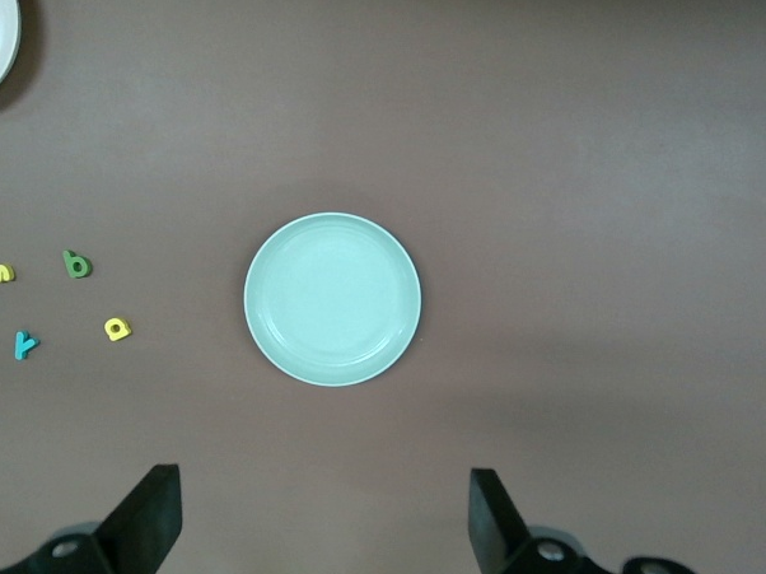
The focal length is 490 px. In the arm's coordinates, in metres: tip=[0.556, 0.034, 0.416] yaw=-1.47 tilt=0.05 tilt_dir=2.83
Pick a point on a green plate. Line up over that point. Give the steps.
Green plate: pixel (331, 299)
Going straight down, the gripper lands at: (355, 294)
Gap right in the image ≈ -0.029 m
Gap up in the image ≈ -0.005 m
Image right, in the arm's axes = (cos(yaw), sin(yaw)) = (cos(-1.47), sin(-1.47)) = (0.101, -0.995)
Image up, in the arm's axes = (-sin(yaw), cos(yaw)) = (0.995, 0.101)
Move = gap right * image right + gap up * image up = -0.029 * (0.101, -0.995) + (-0.005) * (0.995, 0.101) = (-0.008, 0.028) m
Target = tip + move = (0.556, 0.034) + (-0.008, 0.028) = (0.548, 0.062) m
Length of the move = sqrt((-0.008)^2 + 0.028^2) = 0.029 m
Lined up before the move (within 0.02 m)? 0.029 >= 0.02, so no
